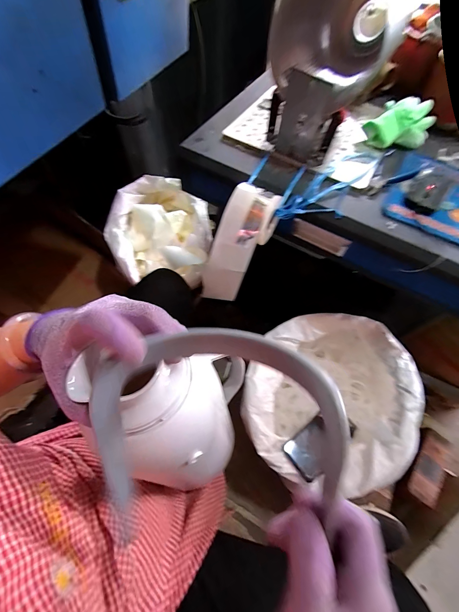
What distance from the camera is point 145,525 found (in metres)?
0.351

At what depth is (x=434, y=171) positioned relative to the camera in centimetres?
45.7

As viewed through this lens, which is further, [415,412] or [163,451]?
[415,412]

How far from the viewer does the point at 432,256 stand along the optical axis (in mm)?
415

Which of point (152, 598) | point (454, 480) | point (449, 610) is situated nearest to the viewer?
point (152, 598)

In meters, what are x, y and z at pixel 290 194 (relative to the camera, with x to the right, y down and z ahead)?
(0.108, -0.195, 0.460)

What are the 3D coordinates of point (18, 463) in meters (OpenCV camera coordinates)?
(-0.195, 0.146, 0.243)

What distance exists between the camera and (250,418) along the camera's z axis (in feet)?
1.840

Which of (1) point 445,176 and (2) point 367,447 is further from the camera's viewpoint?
(2) point 367,447

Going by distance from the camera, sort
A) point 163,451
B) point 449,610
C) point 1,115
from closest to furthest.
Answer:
1. point 163,451
2. point 1,115
3. point 449,610

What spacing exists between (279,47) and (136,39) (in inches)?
11.18

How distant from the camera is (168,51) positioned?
1.869 feet

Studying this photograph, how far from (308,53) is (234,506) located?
1.078m

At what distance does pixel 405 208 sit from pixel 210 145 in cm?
37.7

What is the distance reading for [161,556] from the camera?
13.92 inches

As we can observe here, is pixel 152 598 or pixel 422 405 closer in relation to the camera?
pixel 152 598

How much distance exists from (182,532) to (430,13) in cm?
109.7

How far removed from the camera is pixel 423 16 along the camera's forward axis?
55.4 cm

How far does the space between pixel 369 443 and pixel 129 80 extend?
88.1 centimetres

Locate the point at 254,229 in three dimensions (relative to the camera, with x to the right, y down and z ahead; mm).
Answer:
(42, -131, 446)

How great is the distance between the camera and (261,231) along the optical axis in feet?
1.474

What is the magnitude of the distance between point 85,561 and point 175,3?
34.81 inches

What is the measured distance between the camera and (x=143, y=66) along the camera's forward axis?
21.01 inches
